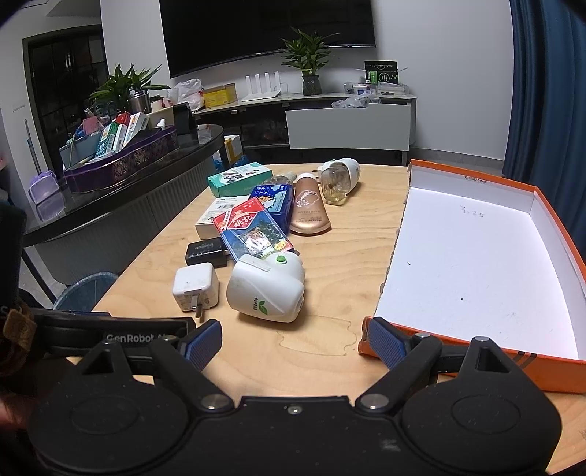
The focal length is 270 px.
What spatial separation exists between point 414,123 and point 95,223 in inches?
55.68

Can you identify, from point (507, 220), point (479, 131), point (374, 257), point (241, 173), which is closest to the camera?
point (374, 257)

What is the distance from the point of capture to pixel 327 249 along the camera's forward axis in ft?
0.99

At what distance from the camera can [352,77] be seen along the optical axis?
4.450 ft

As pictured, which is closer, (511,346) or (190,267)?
(511,346)

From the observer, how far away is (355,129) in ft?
3.80

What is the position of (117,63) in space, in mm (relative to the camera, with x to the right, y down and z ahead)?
(-1477, -1611, 1451)

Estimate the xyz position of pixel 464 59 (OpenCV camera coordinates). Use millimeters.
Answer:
(986, -1163, 1049)

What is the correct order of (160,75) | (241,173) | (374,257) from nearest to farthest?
(374,257) < (241,173) < (160,75)

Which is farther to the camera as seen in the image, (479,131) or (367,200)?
(479,131)

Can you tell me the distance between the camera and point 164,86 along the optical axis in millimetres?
699

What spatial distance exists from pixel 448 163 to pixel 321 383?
1.81 metres

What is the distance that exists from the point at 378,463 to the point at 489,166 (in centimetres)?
199.5

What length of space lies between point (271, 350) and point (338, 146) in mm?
1216

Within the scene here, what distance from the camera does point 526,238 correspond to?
0.27 m

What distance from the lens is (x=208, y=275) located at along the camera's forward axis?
0.24 m

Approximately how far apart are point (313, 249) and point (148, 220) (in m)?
0.43

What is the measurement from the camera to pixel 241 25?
3.875ft

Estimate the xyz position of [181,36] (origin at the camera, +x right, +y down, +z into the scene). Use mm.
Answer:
(-764, -1478, 1251)

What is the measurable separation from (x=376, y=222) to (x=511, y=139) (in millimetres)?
1563

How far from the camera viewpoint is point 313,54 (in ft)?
3.68

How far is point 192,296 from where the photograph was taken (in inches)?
9.11

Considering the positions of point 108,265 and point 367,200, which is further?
point 108,265
